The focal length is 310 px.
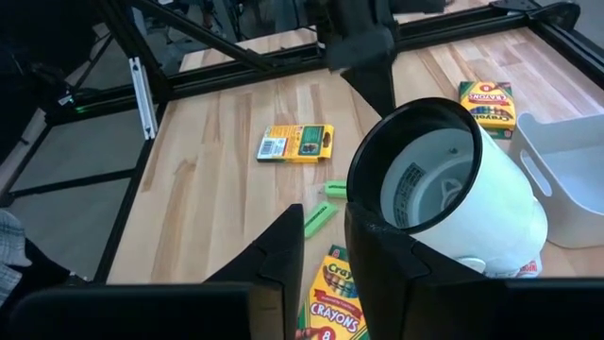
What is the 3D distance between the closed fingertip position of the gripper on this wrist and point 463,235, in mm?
132

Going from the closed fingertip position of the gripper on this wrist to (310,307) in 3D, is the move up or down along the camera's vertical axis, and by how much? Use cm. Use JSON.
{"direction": "down", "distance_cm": 12.8}

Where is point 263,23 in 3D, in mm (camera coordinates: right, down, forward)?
(-283, -1108, 2352)

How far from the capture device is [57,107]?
25.20 inches

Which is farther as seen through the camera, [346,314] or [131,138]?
[131,138]

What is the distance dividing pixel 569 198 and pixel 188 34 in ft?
1.884

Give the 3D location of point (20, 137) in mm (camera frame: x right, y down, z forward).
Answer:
(-2016, -215, 2185)

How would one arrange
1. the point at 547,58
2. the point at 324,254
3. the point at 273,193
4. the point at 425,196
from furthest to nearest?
the point at 547,58 → the point at 273,193 → the point at 324,254 → the point at 425,196

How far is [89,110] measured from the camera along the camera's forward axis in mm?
658

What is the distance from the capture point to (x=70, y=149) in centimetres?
203.4

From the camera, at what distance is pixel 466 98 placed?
0.463 meters

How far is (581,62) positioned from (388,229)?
59.0 centimetres

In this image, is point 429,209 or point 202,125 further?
point 202,125

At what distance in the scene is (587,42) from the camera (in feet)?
1.598

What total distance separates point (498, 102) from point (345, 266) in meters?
0.332

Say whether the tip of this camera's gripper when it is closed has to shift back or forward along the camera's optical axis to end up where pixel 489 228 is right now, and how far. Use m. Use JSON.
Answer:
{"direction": "forward", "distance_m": 0.092}

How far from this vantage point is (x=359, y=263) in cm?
9.2

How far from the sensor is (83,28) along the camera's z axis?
278.8 centimetres

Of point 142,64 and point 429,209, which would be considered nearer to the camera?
point 429,209

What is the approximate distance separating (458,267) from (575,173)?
0.420m

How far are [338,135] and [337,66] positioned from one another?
0.239 meters

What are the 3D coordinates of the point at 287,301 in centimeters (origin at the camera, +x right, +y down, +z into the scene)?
(-0.3, 2.9, 6.5)

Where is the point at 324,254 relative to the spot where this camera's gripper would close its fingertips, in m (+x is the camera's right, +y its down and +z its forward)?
(0.017, 0.084, 0.254)

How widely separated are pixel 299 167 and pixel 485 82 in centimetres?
32.0

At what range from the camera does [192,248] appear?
40.3cm

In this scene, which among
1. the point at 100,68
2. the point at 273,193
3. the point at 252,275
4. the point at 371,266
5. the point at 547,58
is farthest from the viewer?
the point at 100,68

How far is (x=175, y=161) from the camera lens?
1.693 ft
